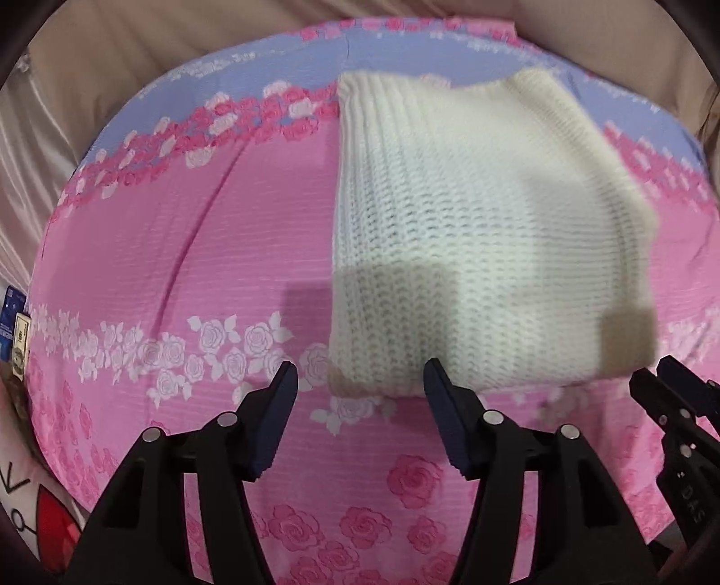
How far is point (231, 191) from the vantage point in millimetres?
206

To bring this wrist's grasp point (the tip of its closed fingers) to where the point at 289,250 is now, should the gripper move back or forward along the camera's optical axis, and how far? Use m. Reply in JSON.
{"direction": "forward", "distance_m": 0.055}

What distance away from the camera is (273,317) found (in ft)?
0.56

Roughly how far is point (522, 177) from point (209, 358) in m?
0.23

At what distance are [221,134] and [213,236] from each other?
0.14 m

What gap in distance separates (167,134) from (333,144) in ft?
0.78

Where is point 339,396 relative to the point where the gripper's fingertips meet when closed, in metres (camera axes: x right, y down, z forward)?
(-0.011, 0.021, 0.016)

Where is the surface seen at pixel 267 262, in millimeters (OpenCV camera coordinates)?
(-63, -22, 184)

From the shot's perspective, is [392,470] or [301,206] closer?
[392,470]

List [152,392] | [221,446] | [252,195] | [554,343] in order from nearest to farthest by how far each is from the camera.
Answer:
[221,446]
[554,343]
[152,392]
[252,195]

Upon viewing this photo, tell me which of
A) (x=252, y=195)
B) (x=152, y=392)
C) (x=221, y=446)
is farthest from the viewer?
(x=252, y=195)

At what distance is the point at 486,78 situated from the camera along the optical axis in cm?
23.4

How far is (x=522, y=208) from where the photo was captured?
0.12 meters

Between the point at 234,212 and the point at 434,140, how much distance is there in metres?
0.16

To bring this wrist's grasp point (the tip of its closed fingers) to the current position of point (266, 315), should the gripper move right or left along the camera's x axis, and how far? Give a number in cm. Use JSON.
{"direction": "left", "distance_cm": 6.0}

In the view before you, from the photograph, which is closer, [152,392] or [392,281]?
[392,281]

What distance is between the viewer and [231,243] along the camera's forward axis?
0.626ft

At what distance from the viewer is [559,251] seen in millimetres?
119

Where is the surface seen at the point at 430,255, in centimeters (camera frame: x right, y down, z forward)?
(3.2, -1.8, 12.0)

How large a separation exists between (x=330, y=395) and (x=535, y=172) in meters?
0.18

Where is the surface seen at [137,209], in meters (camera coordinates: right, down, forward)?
(-0.238, -0.092, 0.216)

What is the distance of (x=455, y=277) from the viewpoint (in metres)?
0.12

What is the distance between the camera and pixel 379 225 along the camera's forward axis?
0.13 m

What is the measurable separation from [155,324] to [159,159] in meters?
0.21

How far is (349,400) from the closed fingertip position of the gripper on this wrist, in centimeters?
3.6

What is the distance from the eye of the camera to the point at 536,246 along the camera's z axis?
0.390 ft

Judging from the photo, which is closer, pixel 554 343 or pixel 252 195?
pixel 554 343
